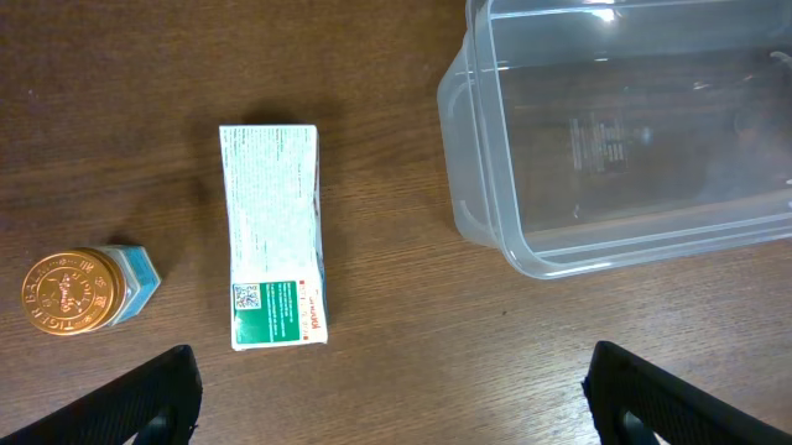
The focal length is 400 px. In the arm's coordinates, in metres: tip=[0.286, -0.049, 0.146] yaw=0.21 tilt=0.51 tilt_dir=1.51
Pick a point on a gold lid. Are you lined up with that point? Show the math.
Gold lid: at (72, 289)
Where the gripper would land: (357, 285)
Gap right in the picture ≈ -0.131 m
Gap up in the picture ≈ 0.005 m
Picture right, in the arm's axes = (cos(yaw), sin(yaw)) = (cos(0.21), sin(0.21)) = (0.978, 0.208)
Picture up, in the arm's axes = (-sin(yaw), cos(yaw)) = (-0.208, 0.978)
Move = gap right × picture right + gap up × picture up = -0.131 × (0.978, 0.208) + 0.005 × (-0.208, 0.978) = (-0.129, -0.022) m
Goal = tip + move = (0.286, -0.049) + (-0.129, -0.022) = (0.157, -0.071) m
Length of the move = √((-0.129)² + (-0.022)²) = 0.131 m
Lined up (within 0.02 m)? 0.131 ≥ 0.02, so no
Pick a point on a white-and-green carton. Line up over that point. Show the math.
White-and-green carton: at (270, 152)
Where the gripper would land: (357, 285)
Gap right in the picture ≈ -0.048 m
Gap up in the picture ≈ 0.075 m
Picture right, in the arm's axes = (cos(yaw), sin(yaw)) = (cos(0.21), sin(0.21)) = (0.978, 0.208)
Picture up, in the arm's axes = (-sin(yaw), cos(yaw)) = (-0.208, 0.978)
Move = gap right × picture right + gap up × picture up = -0.048 × (0.978, 0.208) + 0.075 × (-0.208, 0.978) = (-0.063, 0.063) m
Goal = tip + move = (0.286, -0.049) + (-0.063, 0.063) = (0.223, 0.014) m
Length of the move = √((-0.063)² + 0.063²) = 0.089 m
Lined up before moving (within 0.02 m)? 0.089 ≥ 0.02, so no
